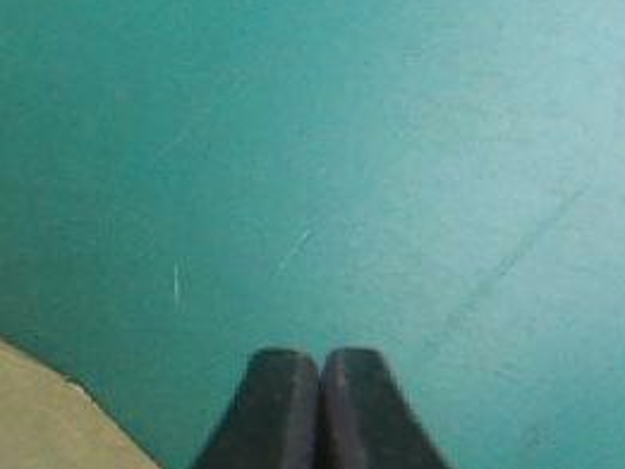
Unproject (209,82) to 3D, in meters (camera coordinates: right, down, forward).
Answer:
(-0.027, -0.040, 0.308)

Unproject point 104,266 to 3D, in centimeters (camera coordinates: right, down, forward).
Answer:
(-5.4, 0.8, 31.0)

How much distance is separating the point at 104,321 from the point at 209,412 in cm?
3.7

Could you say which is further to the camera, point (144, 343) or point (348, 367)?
point (144, 343)

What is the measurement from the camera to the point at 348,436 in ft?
0.328

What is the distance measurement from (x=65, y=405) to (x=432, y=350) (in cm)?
8.9

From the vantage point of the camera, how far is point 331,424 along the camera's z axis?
0.103 metres

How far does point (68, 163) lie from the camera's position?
315 millimetres

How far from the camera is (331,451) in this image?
0.328 feet

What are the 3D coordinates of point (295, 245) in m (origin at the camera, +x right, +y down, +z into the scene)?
(-0.004, 0.003, 0.298)

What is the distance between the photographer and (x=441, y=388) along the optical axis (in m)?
0.286

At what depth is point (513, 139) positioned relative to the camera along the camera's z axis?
0.286 metres

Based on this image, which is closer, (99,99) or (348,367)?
(348,367)

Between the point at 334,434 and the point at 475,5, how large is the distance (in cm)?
20.7

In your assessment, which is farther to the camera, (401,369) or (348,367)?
(401,369)

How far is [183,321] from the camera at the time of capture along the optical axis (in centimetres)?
30.3

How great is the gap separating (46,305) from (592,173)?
0.143 metres

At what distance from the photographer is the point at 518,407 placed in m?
0.281

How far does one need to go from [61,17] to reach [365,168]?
9.6 cm

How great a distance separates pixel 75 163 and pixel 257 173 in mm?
51

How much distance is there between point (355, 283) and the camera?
293 millimetres
